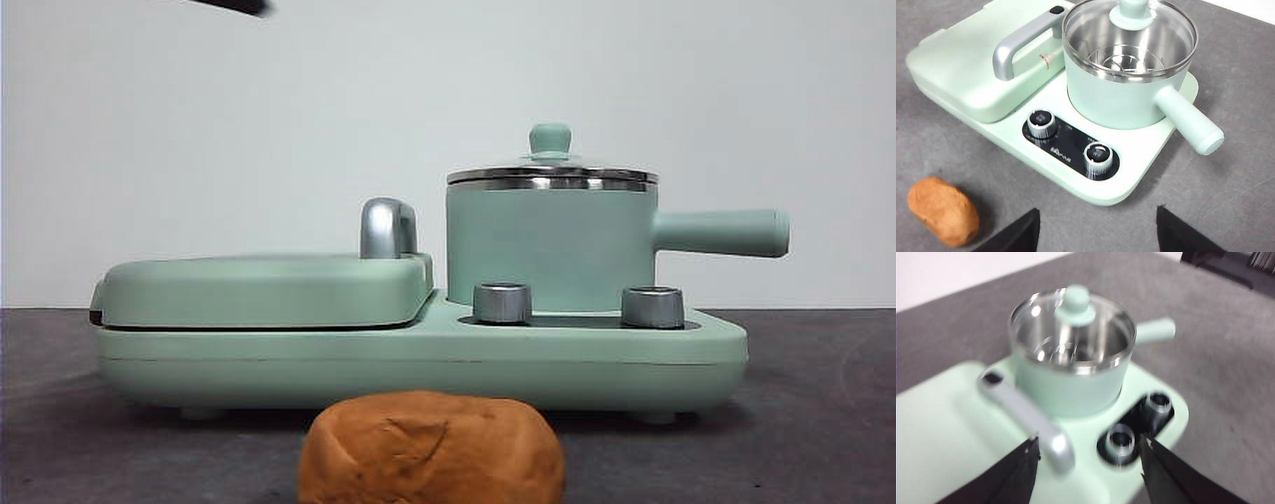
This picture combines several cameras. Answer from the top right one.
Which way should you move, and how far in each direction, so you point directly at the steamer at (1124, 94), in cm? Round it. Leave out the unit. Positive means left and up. -3, +2
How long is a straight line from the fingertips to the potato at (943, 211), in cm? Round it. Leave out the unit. 25
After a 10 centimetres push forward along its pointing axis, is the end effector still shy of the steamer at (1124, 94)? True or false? True
